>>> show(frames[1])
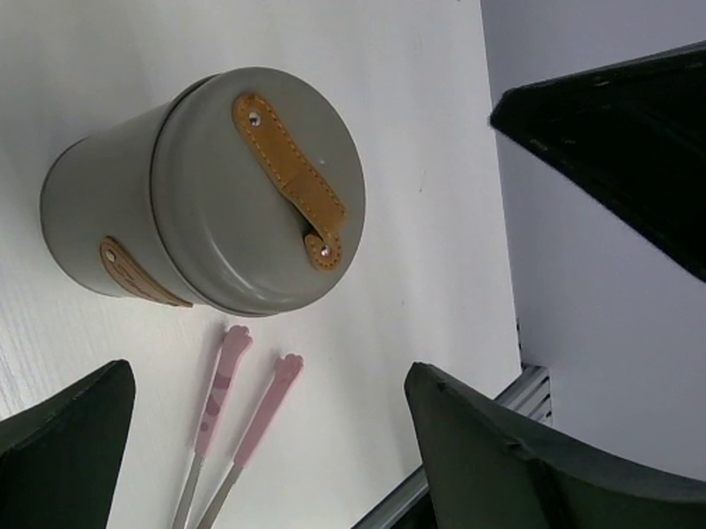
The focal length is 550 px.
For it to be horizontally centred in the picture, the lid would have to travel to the right.
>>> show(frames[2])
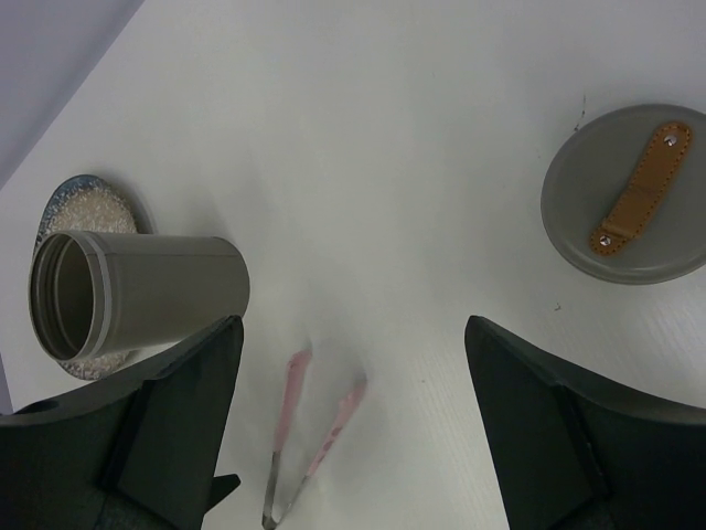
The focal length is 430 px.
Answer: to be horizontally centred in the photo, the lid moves left.
